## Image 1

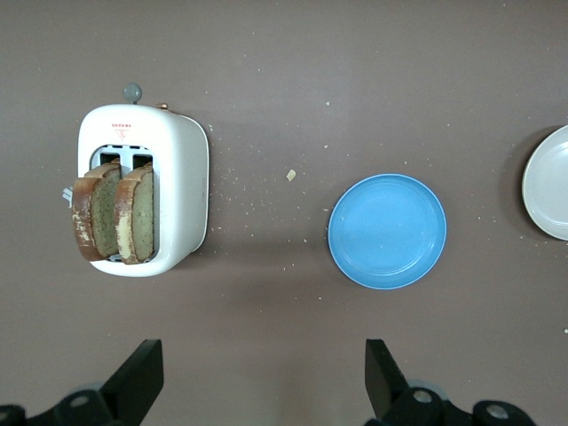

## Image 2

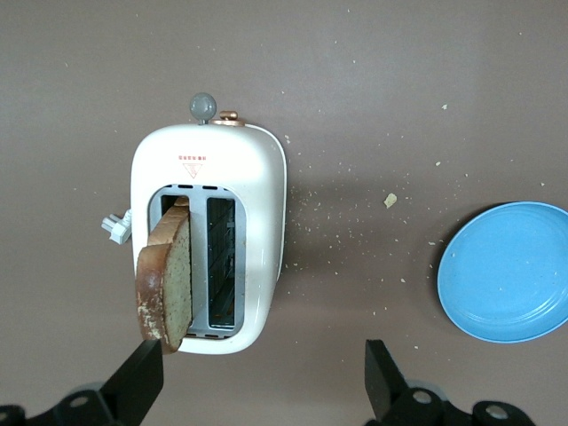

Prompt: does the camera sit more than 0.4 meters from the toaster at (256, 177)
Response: no

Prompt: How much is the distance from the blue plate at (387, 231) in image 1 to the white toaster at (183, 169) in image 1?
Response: about 0.350 meters

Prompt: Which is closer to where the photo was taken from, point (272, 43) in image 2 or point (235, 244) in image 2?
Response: point (235, 244) in image 2

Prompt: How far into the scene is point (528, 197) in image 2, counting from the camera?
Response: about 0.441 meters

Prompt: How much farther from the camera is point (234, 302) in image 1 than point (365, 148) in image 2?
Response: 0.185 meters

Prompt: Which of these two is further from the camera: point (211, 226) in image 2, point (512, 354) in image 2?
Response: point (512, 354) in image 2

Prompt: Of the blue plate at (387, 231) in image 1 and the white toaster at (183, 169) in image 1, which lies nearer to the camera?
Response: the white toaster

